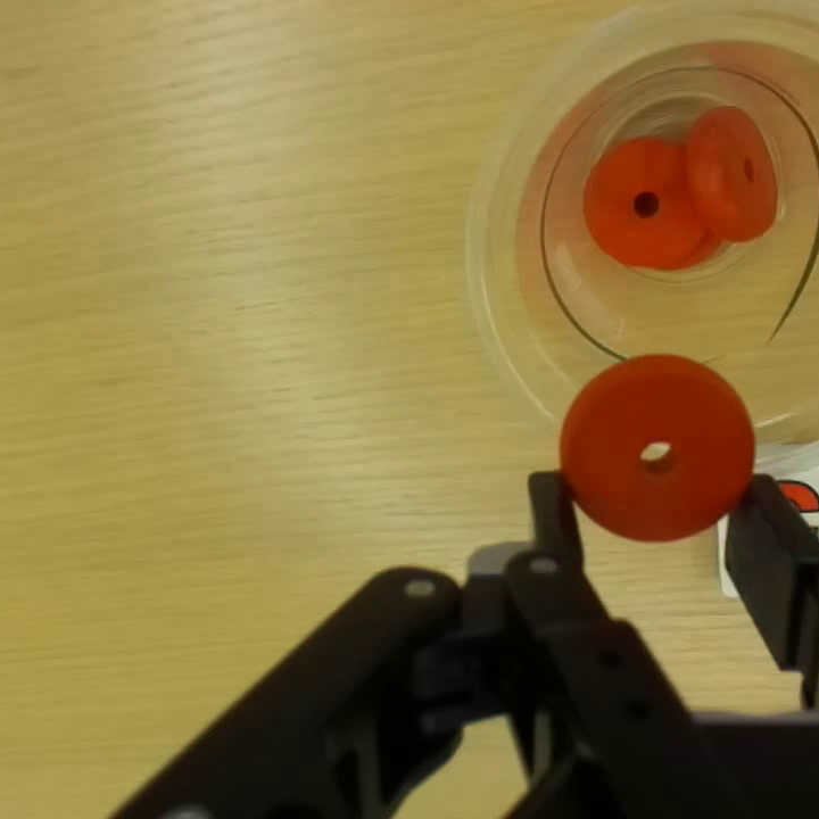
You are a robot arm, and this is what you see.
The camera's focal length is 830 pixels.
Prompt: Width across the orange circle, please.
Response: Maybe 0.037 meters.

